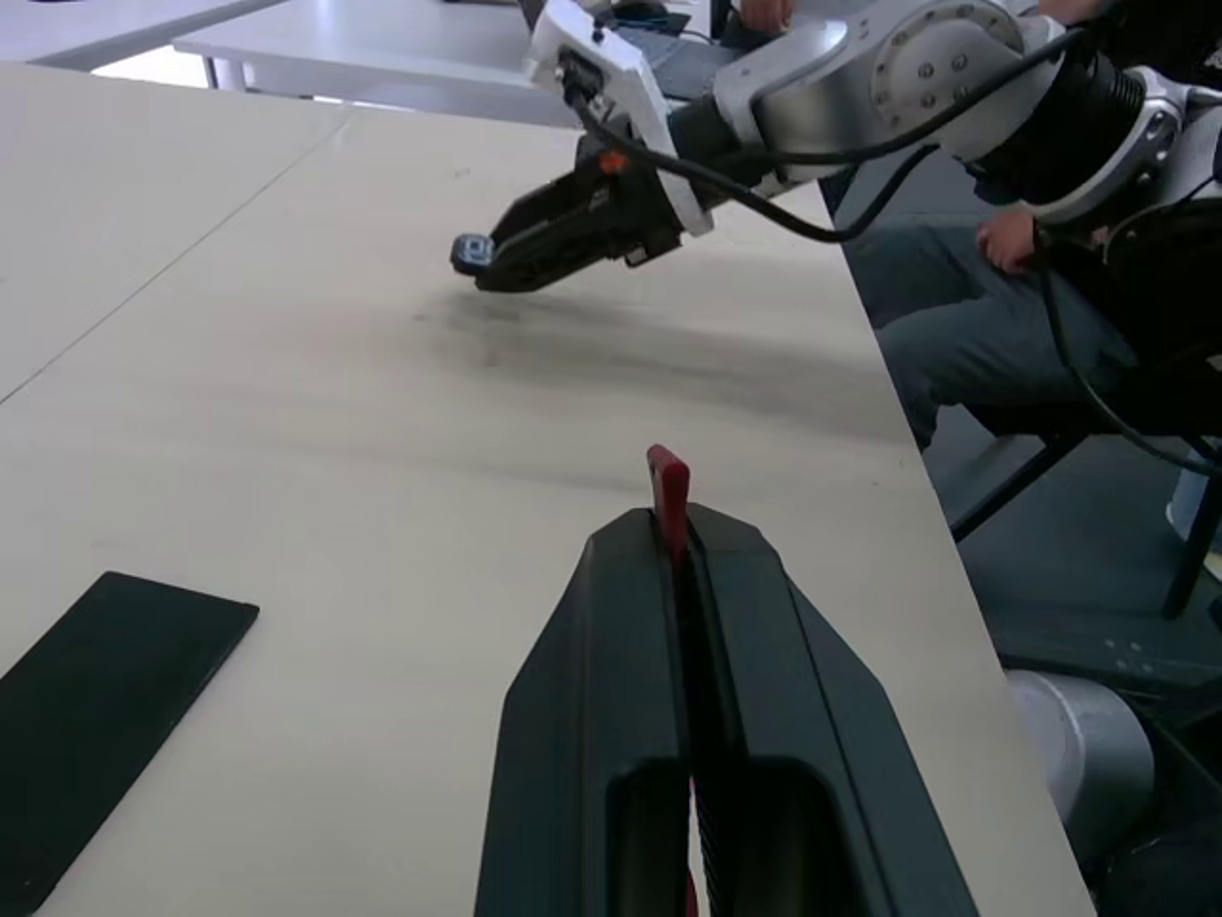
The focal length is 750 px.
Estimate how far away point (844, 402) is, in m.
0.38
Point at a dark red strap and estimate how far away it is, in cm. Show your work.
Pixel: (667, 490)
Edge pixels: (666, 447), (682, 557)
Apparent size = √((682 - 666)² + (557 - 447)²) = 111 px
Real size ≈ 1.3 cm
Distance from the camera = focal length × real size / apparent size = 750 × 1.3 / 111 = 8.8 cm
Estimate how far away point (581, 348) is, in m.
0.39
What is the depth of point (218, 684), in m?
0.22
